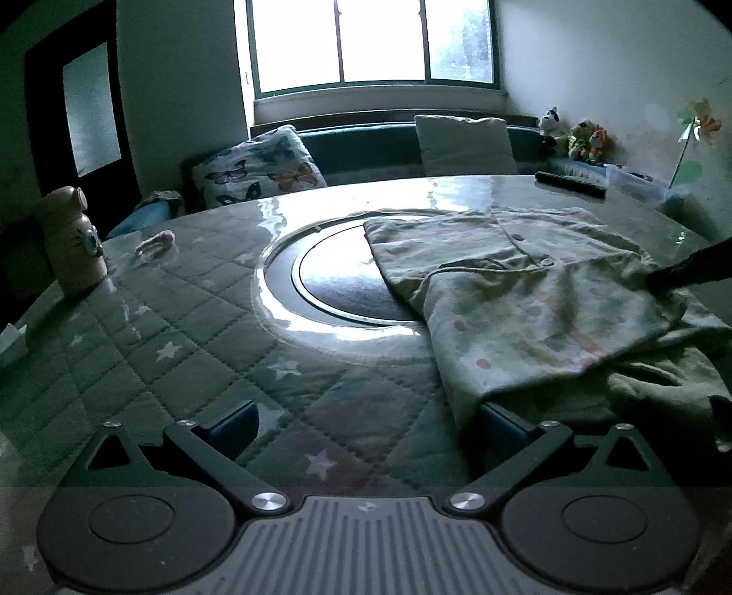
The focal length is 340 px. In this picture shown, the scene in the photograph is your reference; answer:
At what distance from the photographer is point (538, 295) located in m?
0.24

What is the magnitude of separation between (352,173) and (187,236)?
1.51m

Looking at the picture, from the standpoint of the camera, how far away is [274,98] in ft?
6.70

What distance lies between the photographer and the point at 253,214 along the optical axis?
51.1 centimetres

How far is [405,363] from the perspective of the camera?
8.32 inches

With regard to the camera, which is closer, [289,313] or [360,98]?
[289,313]

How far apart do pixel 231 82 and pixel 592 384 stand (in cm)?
212.6

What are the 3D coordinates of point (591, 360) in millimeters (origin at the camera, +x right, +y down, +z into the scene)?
(136, 24, 176)

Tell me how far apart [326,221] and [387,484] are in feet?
1.22

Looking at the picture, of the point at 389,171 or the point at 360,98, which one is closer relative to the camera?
the point at 389,171

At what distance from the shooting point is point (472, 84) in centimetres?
229.7

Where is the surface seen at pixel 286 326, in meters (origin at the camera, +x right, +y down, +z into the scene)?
(-0.063, 0.004, 0.255)

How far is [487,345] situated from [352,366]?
0.08 m

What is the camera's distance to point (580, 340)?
19.3 cm

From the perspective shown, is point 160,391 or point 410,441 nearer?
point 410,441

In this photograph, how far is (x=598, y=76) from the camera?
1293 millimetres

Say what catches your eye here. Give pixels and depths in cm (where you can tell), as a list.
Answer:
- pink cartoon-faced bottle (73, 238)
- dark inset disc (339, 284): 30.8 cm
- pale printed garment (517, 293): 24.0 cm
- round bench (151, 321): 27.4 cm

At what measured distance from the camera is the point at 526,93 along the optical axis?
2033 mm
